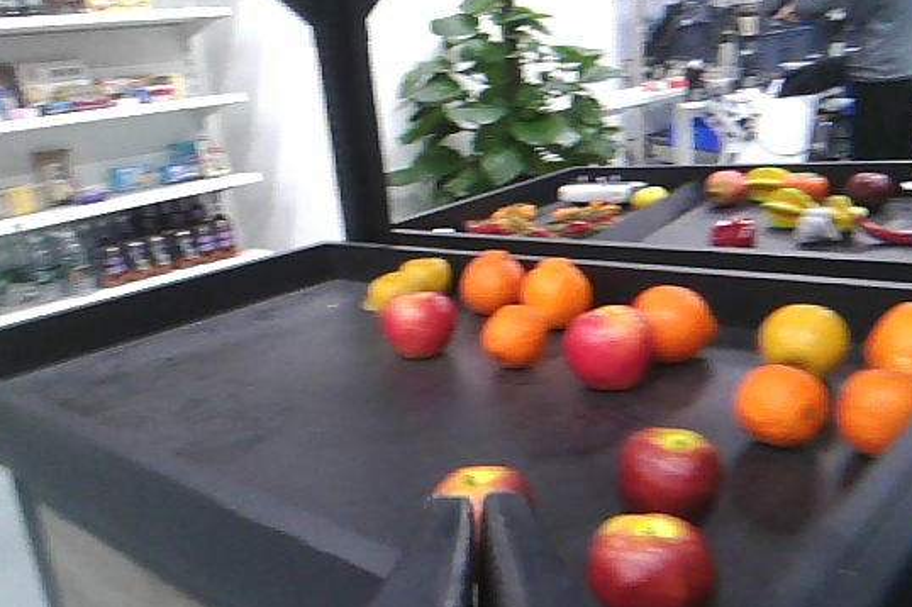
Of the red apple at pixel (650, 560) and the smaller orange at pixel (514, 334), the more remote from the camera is the smaller orange.
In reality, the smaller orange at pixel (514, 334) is 3 inches wide.
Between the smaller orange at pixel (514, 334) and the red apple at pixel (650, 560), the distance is 21 inches.
